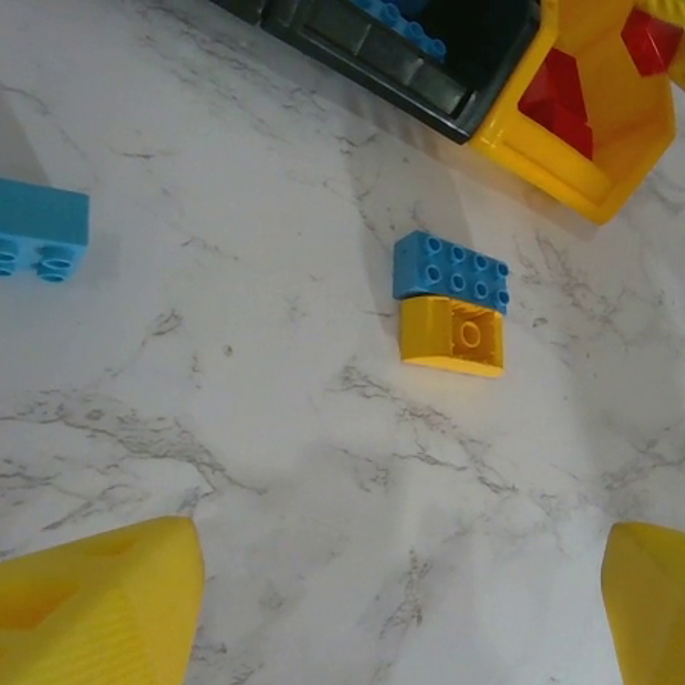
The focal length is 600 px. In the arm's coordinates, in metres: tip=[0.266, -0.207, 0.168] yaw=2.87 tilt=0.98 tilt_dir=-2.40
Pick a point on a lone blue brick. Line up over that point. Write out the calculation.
Lone blue brick: pixel (29, 230)
Spot straight below the gripper: (139, 534)
Error right in the picture ≈ -0.052 m
Error up in the picture ≈ 0.093 m
Picture right, in the arm's axes = (cos(yaw), sin(yaw)) = (cos(2.87), sin(2.87)) = (-0.963, 0.268)
Picture up, in the arm's axes = (-sin(yaw), cos(yaw)) = (-0.268, -0.963)
Move = error right × picture right + error up × picture up = -0.052 × (-0.963, 0.268) + 0.093 × (-0.268, -0.963) = (0.025, -0.103) m
Target = tip + move = (0.266, -0.207) + (0.025, -0.103) = (0.291, -0.310) m
Distance to move = √(0.025² + (-0.103)²) = 0.106 m
Lined up already (within 0.02 m)? 0.106 ≥ 0.02, so no
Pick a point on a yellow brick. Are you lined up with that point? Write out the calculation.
Yellow brick: pixel (453, 335)
Spot straight below the gripper: (139, 534)
Error right in the picture ≈ 0.135 m
Error up in the picture ≈ 0.098 m
Picture right, in the arm's axes = (cos(yaw), sin(yaw)) = (cos(2.87), sin(2.87)) = (-0.963, 0.268)
Picture up, in the arm's axes = (-sin(yaw), cos(yaw)) = (-0.268, -0.963)
Move = error right × picture right + error up × picture up = 0.135 × (-0.963, 0.268) + 0.098 × (-0.268, -0.963) = (-0.156, -0.058) m
Target = tip + move = (0.266, -0.207) + (-0.156, -0.058) = (0.110, -0.265) m
Distance to move = √((-0.156)² + (-0.058)²) = 0.166 m
Lined up (within 0.02 m)? 0.166 ≥ 0.02, so no
